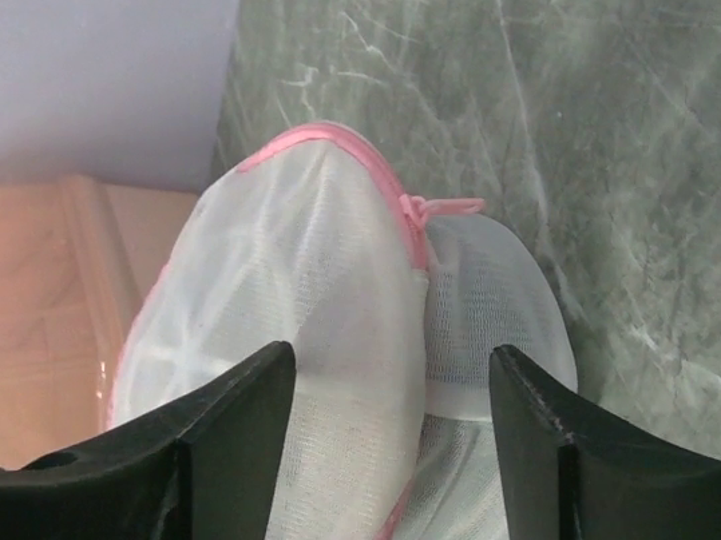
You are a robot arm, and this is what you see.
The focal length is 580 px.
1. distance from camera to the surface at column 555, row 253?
21.1 centimetres
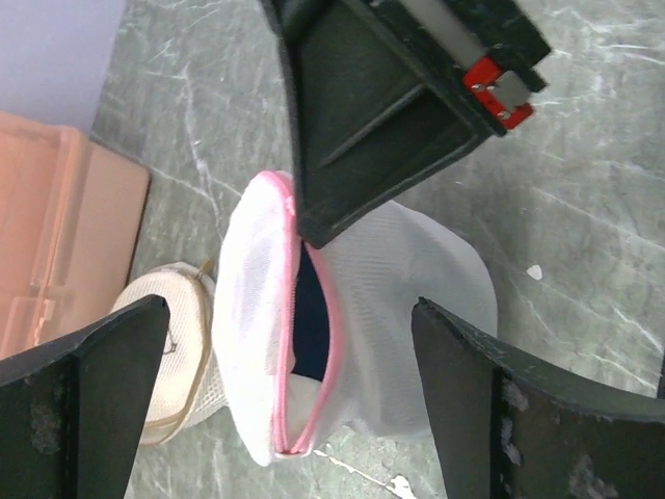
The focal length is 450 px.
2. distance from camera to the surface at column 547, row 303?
29.4 centimetres
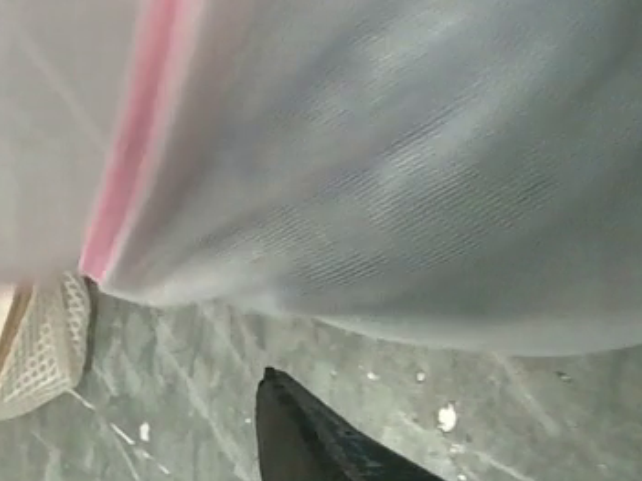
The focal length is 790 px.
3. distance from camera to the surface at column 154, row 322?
33.6 centimetres
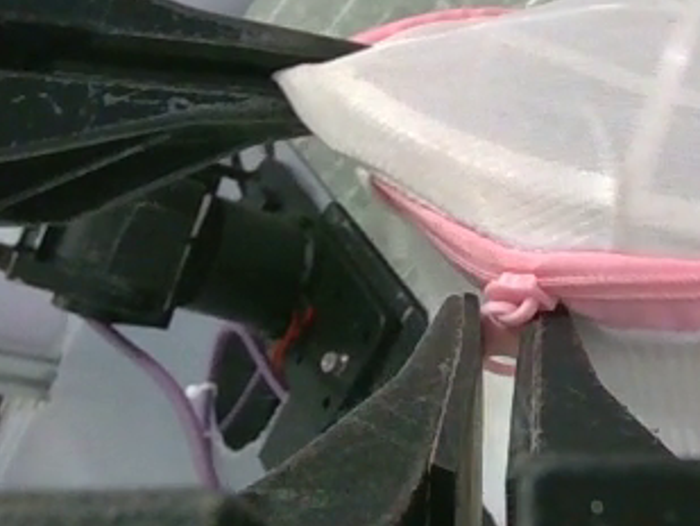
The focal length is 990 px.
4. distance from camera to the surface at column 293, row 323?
54.5 centimetres
